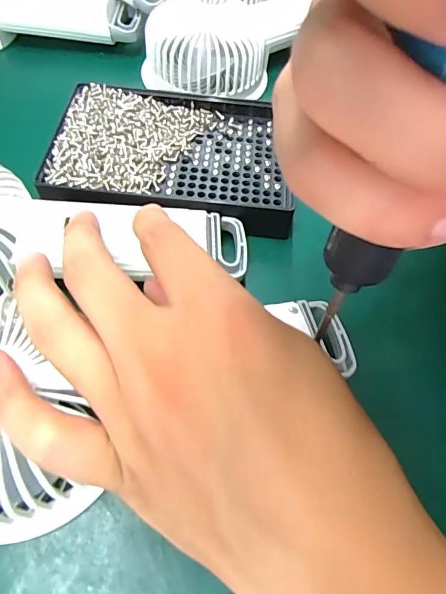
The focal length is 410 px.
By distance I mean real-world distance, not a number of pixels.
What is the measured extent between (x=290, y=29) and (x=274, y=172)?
0.437 feet

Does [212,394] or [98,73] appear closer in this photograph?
[212,394]

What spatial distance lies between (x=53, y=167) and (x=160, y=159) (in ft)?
0.189

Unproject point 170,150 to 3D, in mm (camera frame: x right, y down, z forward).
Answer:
(-31, -85, 237)

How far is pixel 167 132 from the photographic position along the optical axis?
0.800 feet

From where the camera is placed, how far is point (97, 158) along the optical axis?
0.730 ft

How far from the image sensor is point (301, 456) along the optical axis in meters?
0.112

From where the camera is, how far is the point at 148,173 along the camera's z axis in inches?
8.91

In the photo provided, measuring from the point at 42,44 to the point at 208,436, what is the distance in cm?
32.4

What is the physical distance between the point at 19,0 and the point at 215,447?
336 mm

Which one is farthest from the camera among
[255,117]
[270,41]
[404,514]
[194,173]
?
[270,41]

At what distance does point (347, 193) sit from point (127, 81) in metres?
0.293

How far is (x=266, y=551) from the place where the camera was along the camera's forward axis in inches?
4.31

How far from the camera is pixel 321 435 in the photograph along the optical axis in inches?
4.44

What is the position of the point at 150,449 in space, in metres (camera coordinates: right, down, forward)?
(-0.022, 0.045, 0.121)

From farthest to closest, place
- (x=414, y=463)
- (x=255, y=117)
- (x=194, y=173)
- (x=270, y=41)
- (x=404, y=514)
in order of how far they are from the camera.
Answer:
(x=270, y=41) → (x=255, y=117) → (x=194, y=173) → (x=414, y=463) → (x=404, y=514)

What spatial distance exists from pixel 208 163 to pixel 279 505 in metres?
0.186

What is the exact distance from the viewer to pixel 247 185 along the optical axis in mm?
231

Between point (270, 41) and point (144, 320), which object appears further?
point (270, 41)

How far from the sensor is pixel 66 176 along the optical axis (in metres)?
0.215

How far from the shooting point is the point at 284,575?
10.8 centimetres

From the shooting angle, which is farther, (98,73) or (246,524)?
(98,73)

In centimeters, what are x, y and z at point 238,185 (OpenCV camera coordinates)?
(0.9, -6.3, 23.0)
